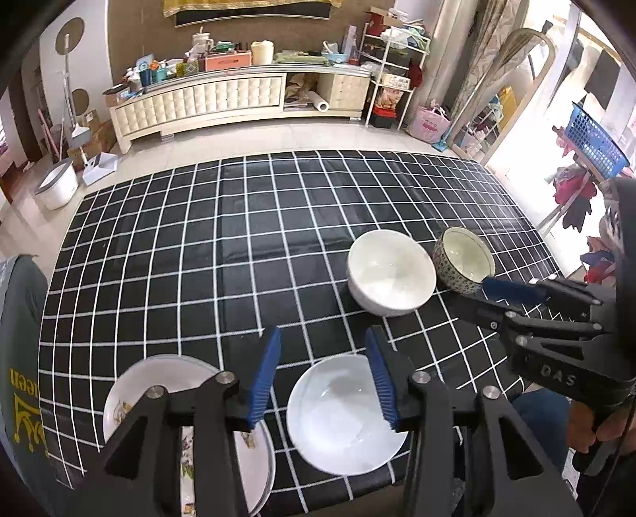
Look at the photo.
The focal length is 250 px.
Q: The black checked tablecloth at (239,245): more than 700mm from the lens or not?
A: Nope
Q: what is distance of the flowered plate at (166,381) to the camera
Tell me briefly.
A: Somewhere near 190mm.
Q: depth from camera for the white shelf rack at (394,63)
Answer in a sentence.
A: It's roughly 1165mm from the lens.
